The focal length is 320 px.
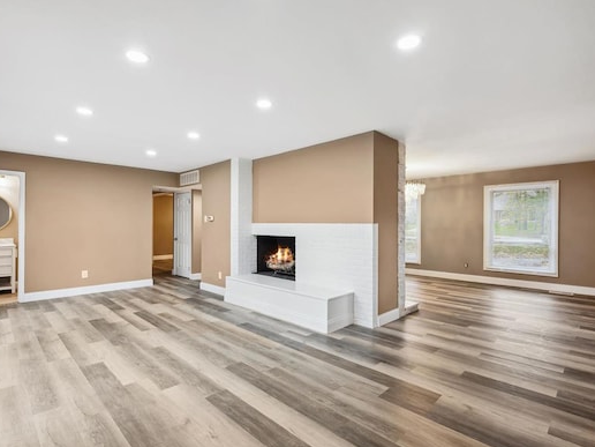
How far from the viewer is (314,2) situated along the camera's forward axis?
174cm

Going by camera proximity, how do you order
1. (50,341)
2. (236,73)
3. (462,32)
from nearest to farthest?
(462,32) < (236,73) < (50,341)

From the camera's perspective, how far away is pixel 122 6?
177 centimetres

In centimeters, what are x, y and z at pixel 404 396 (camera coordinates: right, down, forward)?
(80, 130, 241)

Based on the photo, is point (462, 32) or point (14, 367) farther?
point (14, 367)

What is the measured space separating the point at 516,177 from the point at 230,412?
281 inches

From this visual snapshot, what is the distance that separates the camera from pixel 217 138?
4.40 metres

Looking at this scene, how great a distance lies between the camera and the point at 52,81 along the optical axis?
2.69 meters

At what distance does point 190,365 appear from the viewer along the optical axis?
2957 millimetres

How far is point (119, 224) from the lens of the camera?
21.0 feet

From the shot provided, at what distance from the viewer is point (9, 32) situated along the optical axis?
2.01 m

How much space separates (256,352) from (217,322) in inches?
45.9

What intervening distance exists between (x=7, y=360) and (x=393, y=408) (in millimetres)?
3531

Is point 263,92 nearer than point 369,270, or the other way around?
point 263,92

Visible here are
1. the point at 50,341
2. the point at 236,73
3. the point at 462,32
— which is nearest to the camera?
the point at 462,32

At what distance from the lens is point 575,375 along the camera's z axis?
274 centimetres

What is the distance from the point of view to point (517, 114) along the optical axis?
346 cm

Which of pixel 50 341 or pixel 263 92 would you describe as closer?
pixel 263 92

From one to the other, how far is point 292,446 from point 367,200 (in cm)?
287

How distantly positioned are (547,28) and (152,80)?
2.78 m

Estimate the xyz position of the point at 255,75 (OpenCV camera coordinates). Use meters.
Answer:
(-0.33, -1.17, 2.58)

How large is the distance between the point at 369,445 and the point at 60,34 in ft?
10.3

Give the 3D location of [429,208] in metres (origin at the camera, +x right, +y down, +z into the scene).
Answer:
(3.26, -0.37, 7.95)
